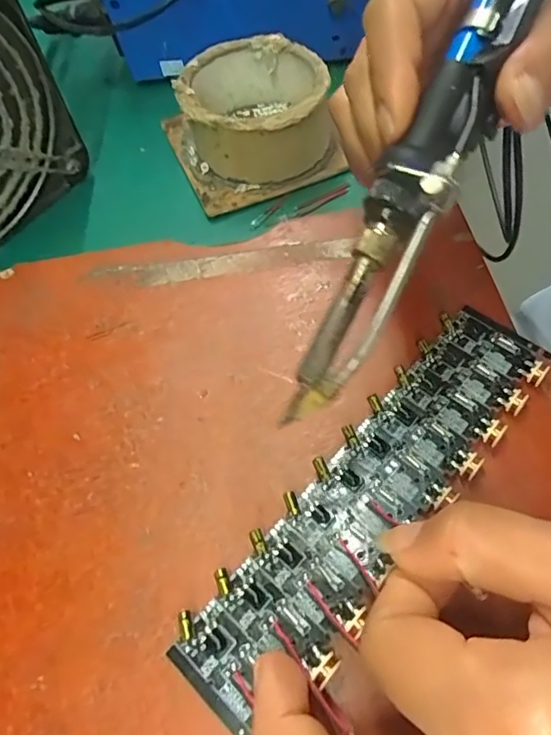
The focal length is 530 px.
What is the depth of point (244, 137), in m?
0.301
